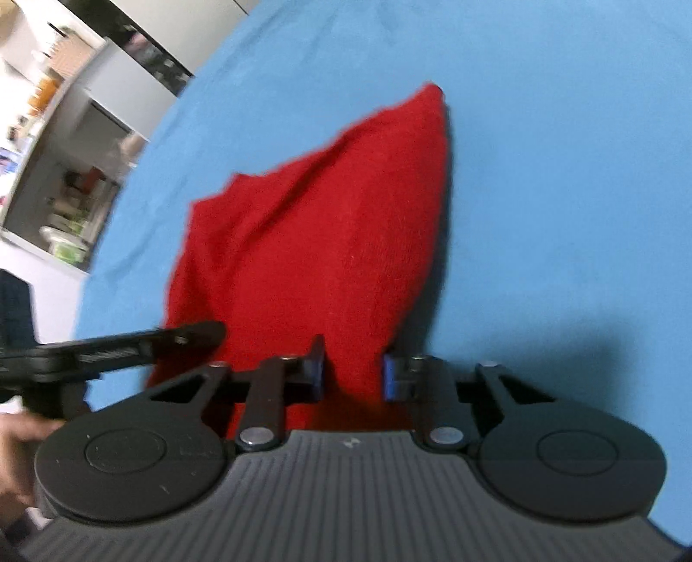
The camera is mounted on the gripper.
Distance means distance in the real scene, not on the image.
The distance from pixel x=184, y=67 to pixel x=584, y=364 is 43.5in.
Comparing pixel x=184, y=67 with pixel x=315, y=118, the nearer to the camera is pixel x=315, y=118.
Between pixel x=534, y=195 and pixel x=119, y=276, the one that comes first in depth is pixel x=534, y=195.
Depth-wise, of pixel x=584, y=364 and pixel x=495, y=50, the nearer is pixel x=584, y=364.
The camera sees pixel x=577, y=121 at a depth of 6.4in.
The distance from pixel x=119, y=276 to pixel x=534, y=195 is 19.6in.
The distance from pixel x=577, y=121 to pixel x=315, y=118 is 9.7in.
